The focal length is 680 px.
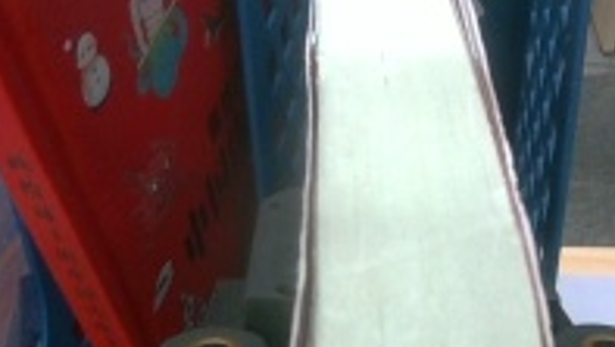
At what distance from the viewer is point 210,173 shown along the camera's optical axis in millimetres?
181

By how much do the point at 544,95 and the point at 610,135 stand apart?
125.8 cm

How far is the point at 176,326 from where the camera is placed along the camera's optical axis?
16.7cm

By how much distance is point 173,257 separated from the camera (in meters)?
0.161

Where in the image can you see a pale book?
[416, 229]

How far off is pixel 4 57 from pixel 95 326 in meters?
0.067

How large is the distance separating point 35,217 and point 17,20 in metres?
0.037

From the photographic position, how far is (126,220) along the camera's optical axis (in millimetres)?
136

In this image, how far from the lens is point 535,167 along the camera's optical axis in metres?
0.226

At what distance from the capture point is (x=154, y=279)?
0.152 m

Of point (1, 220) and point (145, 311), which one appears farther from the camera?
point (1, 220)

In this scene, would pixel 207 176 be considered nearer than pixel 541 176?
Yes

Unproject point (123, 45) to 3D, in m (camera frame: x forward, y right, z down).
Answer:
(0.129, -0.035, -0.024)

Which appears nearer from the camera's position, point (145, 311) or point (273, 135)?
point (145, 311)

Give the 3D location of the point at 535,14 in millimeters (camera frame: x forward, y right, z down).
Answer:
(242, 81, -57)

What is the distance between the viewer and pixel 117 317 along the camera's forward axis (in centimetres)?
13.8

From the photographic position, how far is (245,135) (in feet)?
0.674

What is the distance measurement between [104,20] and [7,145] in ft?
0.095
